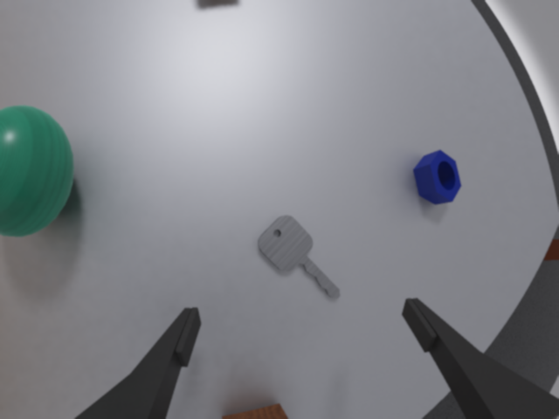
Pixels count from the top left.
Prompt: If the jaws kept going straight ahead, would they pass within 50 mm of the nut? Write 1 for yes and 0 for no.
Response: 0

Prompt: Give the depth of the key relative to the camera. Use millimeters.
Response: Maybe 135 mm.

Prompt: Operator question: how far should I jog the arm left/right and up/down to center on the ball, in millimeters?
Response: Move 96 mm to the left and 56 mm up to align with the ball.

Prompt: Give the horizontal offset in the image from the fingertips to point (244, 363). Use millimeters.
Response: 27 mm to the left, roughly.

